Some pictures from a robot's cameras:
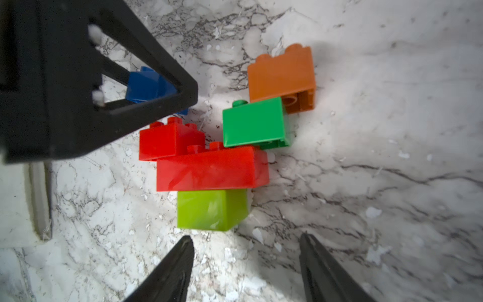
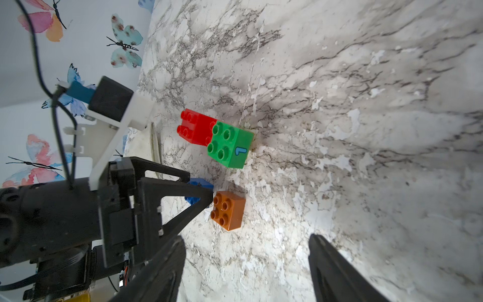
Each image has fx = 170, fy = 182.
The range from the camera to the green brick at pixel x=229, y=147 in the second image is 5.5 inches.
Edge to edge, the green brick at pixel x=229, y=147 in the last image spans 1.3 inches.
